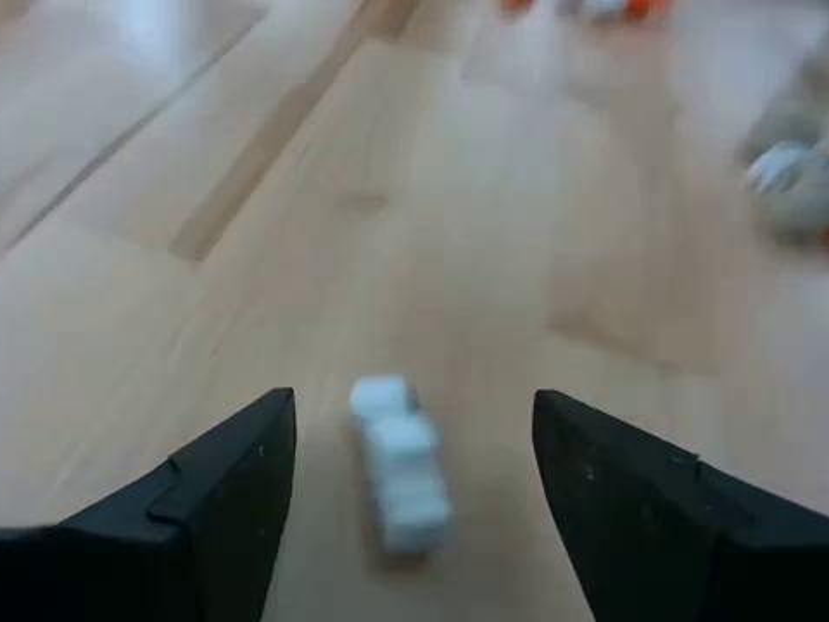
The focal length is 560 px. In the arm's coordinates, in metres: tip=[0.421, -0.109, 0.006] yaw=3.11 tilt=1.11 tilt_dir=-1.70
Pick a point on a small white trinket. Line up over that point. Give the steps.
Small white trinket: pixel (396, 463)
Where the gripper would land: (417, 413)
Offset right in the image ≈ -0.005 m
Offset up in the image ≈ -0.012 m
Image right, in the arm's axes = (cos(yaw), sin(yaw)) = (cos(3.11), sin(3.11)) = (-1.000, 0.032)
Image up, in the arm's axes = (-sin(yaw), cos(yaw)) = (-0.032, -1.000)
Move = offset right × image right + offset up × image up = -0.005 × (-1.000, 0.032) + (-0.012) × (-0.032, -1.000) = (0.005, 0.012) m
New position = tip + move = (0.421, -0.109) + (0.005, 0.012) = (0.426, -0.097) m
Length of the move = √(0.005² + 0.012²) = 0.013 m
Already lined up (within 0.02 m)? 0.013 < 0.02, so yes
